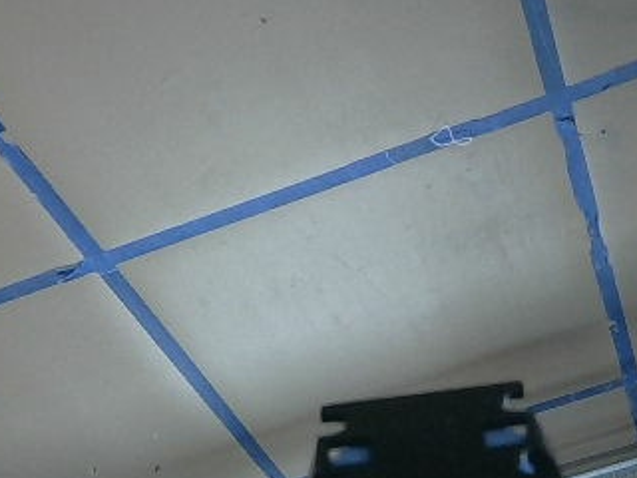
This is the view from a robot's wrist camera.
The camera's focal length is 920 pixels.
### i need the depth for point <432, 238>
0.481 metres

### At what distance from the camera does point <257, 16> appear?
0.384 metres

### How much distance separates the camera from point <297, 20>?
0.387 metres

### I'd like the distance from the camera to point <335, 383>.
0.556 metres

### What's the additional depth of point <393, 245> compared with point <315, 26>?
0.094 metres

### Range to point <331, 377>?
0.552 metres

### I want to know how far point <315, 26> is from point <335, 383>.
0.243 metres

